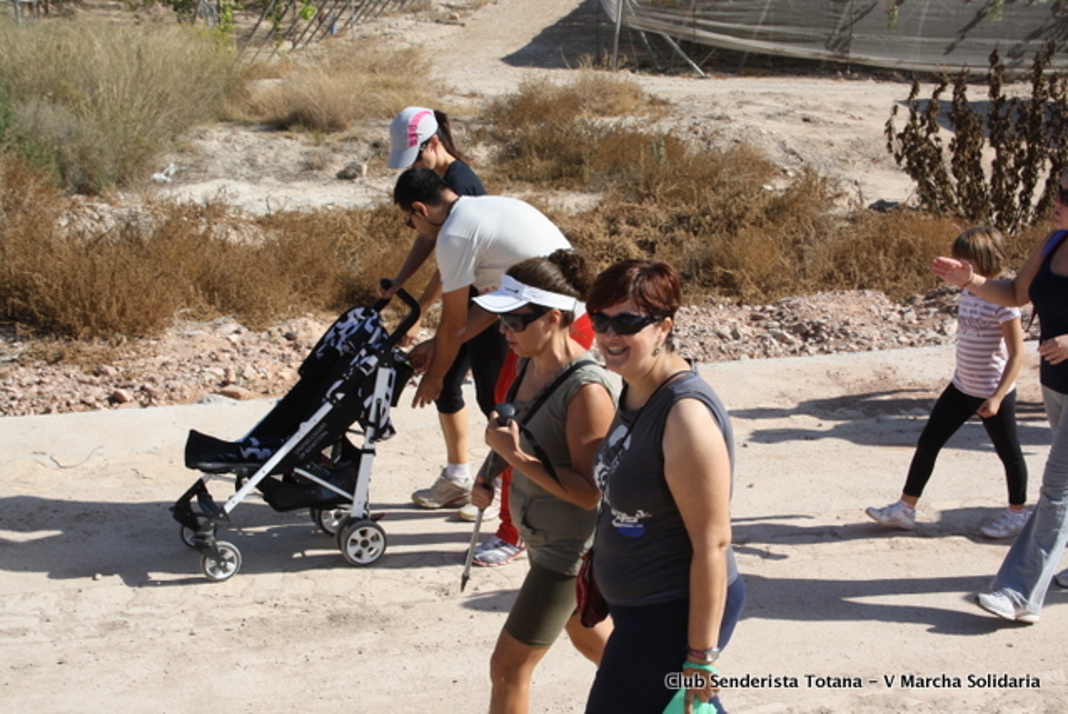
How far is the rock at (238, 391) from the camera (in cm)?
741.0
